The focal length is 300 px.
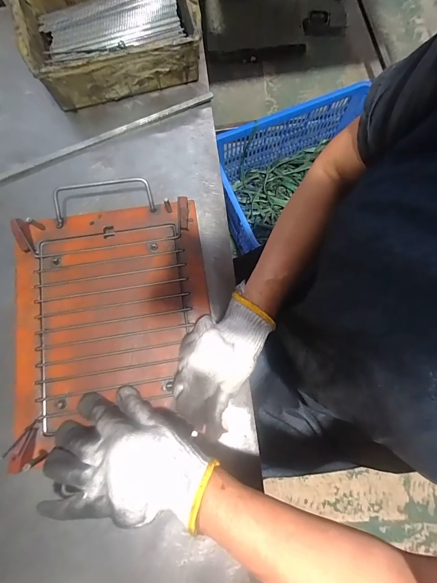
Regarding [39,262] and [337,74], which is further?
[337,74]

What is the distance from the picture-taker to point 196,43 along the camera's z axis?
394mm

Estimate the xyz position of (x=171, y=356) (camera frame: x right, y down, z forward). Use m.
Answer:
(-0.059, 0.080, 0.386)

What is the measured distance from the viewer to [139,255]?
0.407m

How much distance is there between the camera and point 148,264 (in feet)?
1.326

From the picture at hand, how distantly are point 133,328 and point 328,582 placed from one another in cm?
29.7

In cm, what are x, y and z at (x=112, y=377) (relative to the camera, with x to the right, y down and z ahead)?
(-13.1, 10.4, 38.3)

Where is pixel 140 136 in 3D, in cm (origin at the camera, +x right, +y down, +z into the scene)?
(-11.9, -23.8, 44.2)

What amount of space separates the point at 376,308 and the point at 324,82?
1.400 m

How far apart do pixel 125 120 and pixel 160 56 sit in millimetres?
109

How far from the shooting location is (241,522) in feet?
0.877

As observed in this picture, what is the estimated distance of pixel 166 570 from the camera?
362mm

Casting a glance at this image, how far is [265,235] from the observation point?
110.1cm

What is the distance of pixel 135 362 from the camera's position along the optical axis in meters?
0.385

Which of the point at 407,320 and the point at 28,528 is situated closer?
the point at 407,320

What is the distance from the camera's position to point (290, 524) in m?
0.260

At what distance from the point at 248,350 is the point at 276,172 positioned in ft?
3.108

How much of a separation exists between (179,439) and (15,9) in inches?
23.78

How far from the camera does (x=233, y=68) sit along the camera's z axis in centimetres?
123.8

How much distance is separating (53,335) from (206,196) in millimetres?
279

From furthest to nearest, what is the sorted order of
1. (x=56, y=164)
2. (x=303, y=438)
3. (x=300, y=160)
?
(x=300, y=160)
(x=303, y=438)
(x=56, y=164)

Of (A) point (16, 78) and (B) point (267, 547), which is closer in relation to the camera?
(B) point (267, 547)

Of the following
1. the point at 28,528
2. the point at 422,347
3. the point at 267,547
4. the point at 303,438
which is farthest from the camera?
the point at 303,438
